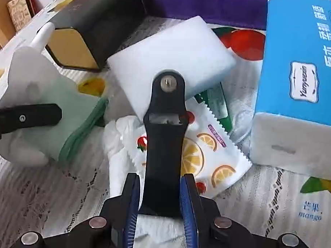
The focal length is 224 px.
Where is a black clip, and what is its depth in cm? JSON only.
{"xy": [164, 145], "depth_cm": 13.2}
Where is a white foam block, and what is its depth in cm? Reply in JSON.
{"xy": [169, 58], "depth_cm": 15.4}
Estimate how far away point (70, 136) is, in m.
0.17
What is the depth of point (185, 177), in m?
0.11
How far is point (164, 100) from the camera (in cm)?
13.8
